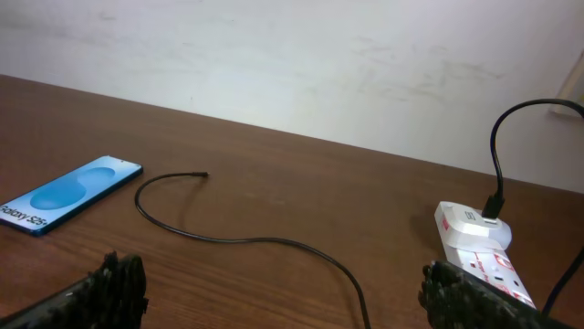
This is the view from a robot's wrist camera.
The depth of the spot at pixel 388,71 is 55 cm.
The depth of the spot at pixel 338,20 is 53 cm.
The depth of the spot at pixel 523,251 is 39 cm.
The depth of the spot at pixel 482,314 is 7 cm.
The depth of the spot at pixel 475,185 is 54 cm.
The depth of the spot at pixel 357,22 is 52 cm.
